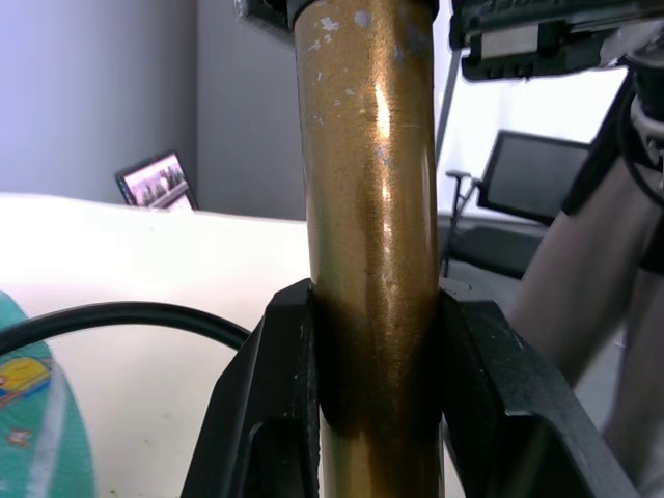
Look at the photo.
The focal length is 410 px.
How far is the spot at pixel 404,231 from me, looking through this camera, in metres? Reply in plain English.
About 0.078 m.
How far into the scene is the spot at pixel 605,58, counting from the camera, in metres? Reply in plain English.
The depth is 0.112 m.
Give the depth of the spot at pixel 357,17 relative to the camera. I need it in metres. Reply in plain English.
It's about 0.076 m away.
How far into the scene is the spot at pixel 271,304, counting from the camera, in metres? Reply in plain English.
It's roughly 0.081 m from the lens.
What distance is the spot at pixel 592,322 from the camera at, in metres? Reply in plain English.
Its depth is about 0.702 m.
